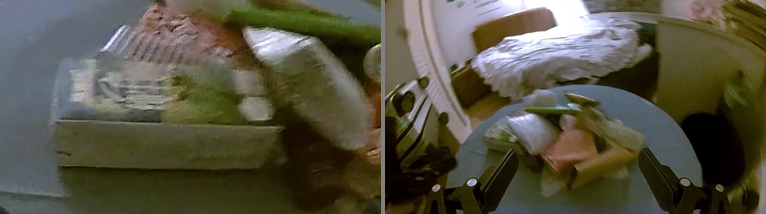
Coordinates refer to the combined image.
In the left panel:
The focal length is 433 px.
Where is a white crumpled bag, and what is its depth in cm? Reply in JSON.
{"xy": [313, 85], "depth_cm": 21.5}
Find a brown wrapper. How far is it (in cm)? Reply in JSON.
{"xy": [324, 169], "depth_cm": 23.8}
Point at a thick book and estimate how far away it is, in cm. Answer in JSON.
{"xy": [162, 113], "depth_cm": 21.4}
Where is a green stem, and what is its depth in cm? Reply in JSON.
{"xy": [268, 15], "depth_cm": 28.0}
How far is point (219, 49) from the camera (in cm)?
28.2
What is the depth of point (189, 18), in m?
0.31
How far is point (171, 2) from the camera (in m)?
0.33
